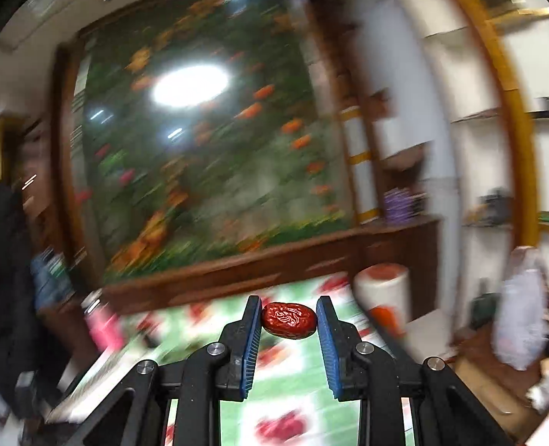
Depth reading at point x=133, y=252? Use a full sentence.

The distance from the camera to point x=133, y=252 comes out to 1.30 metres.

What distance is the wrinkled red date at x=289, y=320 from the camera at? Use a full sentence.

Judging by eye, the wrinkled red date at x=289, y=320 is 0.10 metres from the camera.

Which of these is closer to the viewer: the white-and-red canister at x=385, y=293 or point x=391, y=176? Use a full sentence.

Comparing the white-and-red canister at x=385, y=293 and point x=391, y=176, the smaller distance from the camera belongs to the white-and-red canister at x=385, y=293.

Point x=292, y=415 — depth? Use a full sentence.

In this image, the depth of point x=292, y=415 is roughly 0.29 metres.

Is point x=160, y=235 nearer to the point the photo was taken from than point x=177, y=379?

no

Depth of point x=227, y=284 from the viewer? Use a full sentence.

In this image, the depth of point x=227, y=284 is roughly 1.31 metres.

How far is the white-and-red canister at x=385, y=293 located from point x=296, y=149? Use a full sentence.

The white-and-red canister at x=385, y=293 and point x=296, y=149 are 0.99 metres apart.

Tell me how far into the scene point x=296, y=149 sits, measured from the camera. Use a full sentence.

The distance between the lens and point x=296, y=149 is 1.42 metres.

